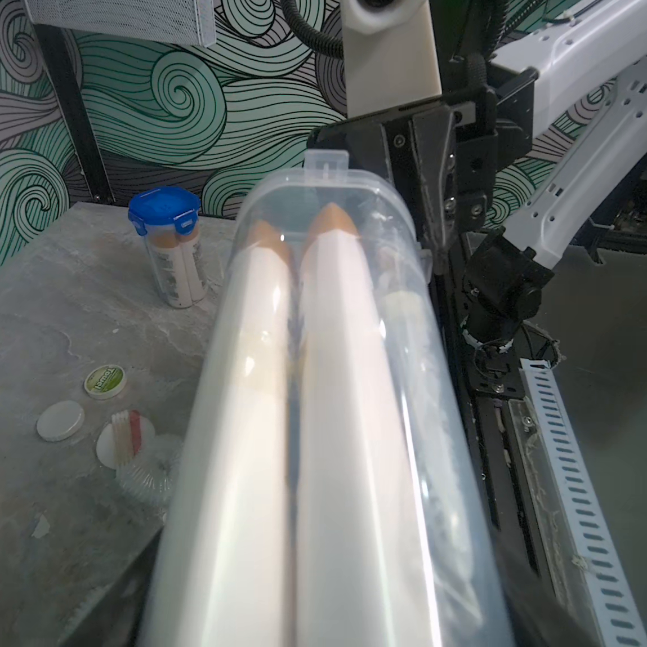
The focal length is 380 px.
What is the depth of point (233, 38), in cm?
64.3
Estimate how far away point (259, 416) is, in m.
0.079
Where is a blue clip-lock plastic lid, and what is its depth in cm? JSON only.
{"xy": [163, 206], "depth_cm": 49.1}
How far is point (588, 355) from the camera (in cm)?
52.9
